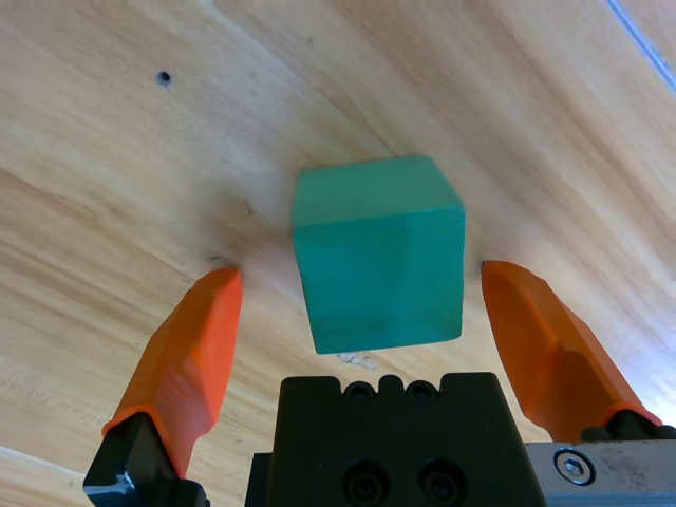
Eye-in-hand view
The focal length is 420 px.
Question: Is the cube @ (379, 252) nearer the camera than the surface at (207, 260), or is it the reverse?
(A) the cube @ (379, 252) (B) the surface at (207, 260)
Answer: (A) the cube @ (379, 252)

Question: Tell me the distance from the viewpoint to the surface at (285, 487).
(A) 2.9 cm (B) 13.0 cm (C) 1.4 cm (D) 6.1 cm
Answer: (D) 6.1 cm

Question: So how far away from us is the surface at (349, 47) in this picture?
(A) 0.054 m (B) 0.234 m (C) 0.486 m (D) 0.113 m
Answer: (D) 0.113 m

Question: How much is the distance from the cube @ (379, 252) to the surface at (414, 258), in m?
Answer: 0.009 m.

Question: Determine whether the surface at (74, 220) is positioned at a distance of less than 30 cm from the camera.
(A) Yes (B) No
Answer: (A) Yes

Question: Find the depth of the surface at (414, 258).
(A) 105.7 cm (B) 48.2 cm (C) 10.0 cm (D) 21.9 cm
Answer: (C) 10.0 cm

